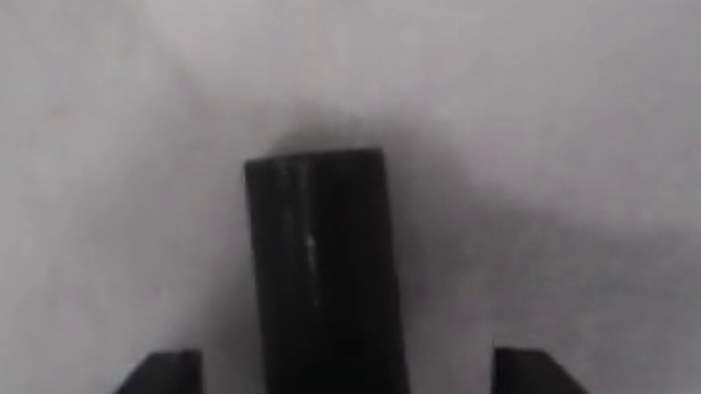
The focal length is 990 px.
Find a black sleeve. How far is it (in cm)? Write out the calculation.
Location: (326, 290)
Opposite edges: (258, 300), (398, 286)
Span in the image = sqrt((398 - 258)^2 + (300 - 286)^2) = 141 px
Actual span ≈ 1.7 cm
Distance = focal length * actual span / span in the image = 990 * 1.7 / 141 = 11.9 cm
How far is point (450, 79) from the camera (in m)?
0.129
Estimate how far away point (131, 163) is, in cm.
12.4
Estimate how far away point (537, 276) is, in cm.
13.0
